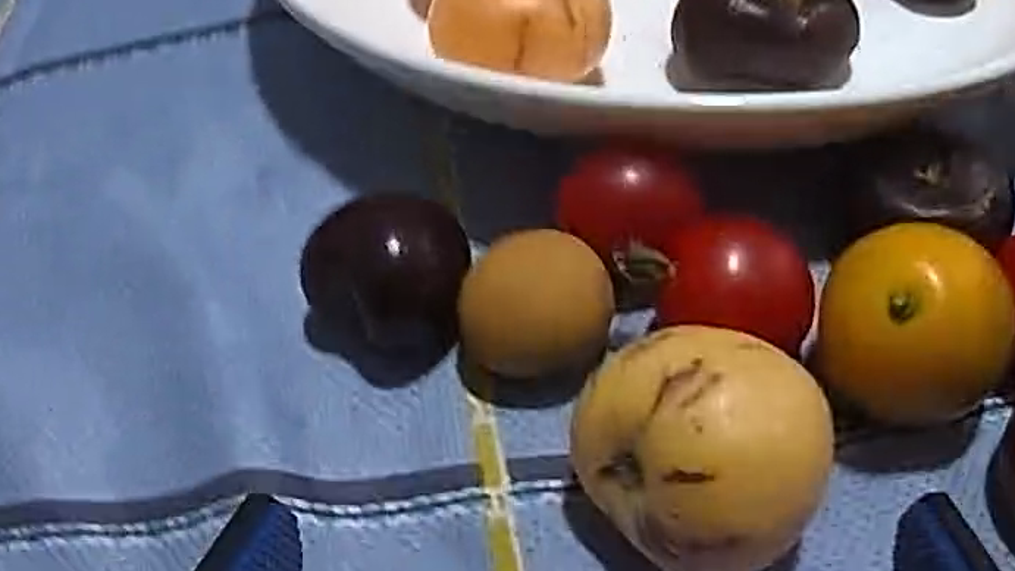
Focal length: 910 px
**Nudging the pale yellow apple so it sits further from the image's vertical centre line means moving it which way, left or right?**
right

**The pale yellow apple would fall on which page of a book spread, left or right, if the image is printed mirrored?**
left

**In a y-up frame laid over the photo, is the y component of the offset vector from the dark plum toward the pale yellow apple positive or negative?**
negative

